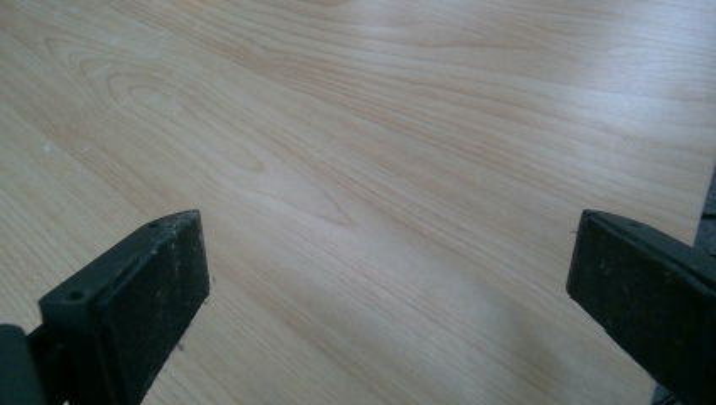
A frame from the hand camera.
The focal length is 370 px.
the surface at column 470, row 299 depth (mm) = 119
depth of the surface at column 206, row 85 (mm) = 196
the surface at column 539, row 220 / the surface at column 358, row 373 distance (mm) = 83
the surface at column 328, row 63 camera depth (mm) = 197
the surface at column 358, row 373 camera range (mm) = 109
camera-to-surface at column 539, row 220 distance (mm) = 132
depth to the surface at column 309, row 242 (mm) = 136
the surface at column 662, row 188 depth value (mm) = 135
